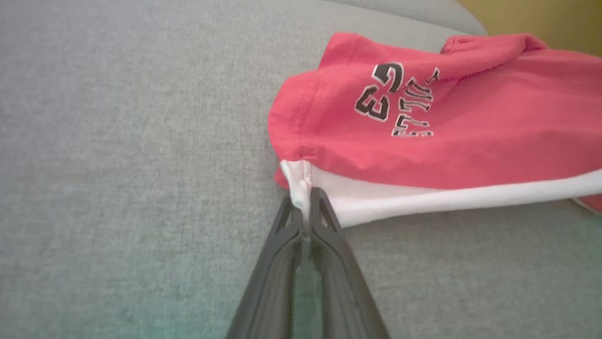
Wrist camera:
### How far would I have to move to get from the spot at pixel <175, 195> to the spot at pixel <302, 26> in a straight line in mm? Just the number.
185

### what is distance of the spot at pixel <302, 26> to the camera
Give it in mm. Just the number.
215

### what is distance between the spot at pixel <143, 123> and the spot at pixel <491, 249>
Give it in mm. Just the number.
180

### Quick check: how far is the spot at pixel <447, 172> from the spot at pixel <108, 29> in mm? Just the number.
219

### How far away from the viewer does the spot at pixel <527, 121> sit in mm? Just the number.
140

### Camera distance of the spot at pixel <175, 195> in mm? Just the number.
99

